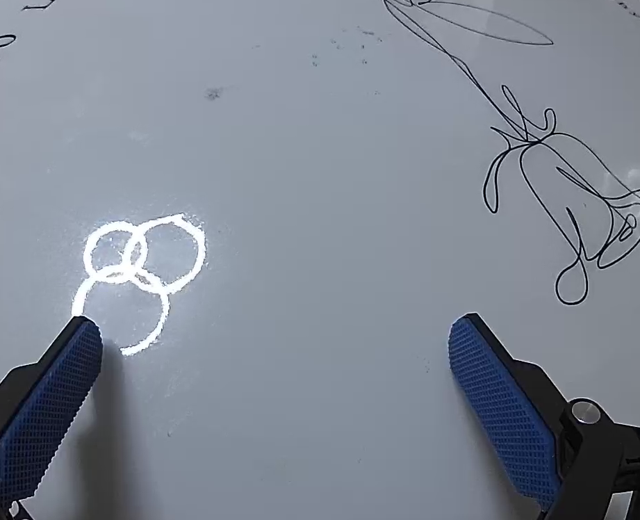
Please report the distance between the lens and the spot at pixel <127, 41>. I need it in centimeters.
Somewhere near 17.8 centimeters.
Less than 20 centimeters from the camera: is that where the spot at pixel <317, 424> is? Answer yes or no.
Yes.
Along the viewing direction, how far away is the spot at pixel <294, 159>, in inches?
The camera is 5.8 inches from the spot at pixel <294, 159>.
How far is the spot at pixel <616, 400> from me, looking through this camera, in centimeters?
11.3 centimeters from the camera.
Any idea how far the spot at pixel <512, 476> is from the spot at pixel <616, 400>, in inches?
It's about 2.7 inches.
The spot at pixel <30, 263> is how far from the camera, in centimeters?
Close to 11.8 centimeters.
